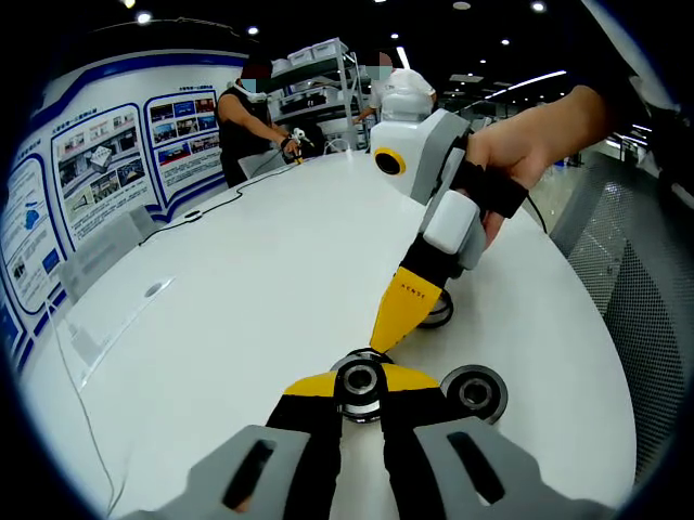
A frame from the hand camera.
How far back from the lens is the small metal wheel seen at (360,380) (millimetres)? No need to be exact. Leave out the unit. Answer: 123
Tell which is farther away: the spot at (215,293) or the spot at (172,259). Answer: spot at (172,259)
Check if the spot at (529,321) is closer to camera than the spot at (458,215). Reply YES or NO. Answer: NO
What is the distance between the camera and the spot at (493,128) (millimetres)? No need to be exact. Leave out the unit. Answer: 123
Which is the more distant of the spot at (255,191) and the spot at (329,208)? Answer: spot at (255,191)
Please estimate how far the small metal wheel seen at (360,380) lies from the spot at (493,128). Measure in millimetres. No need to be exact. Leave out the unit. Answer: 195
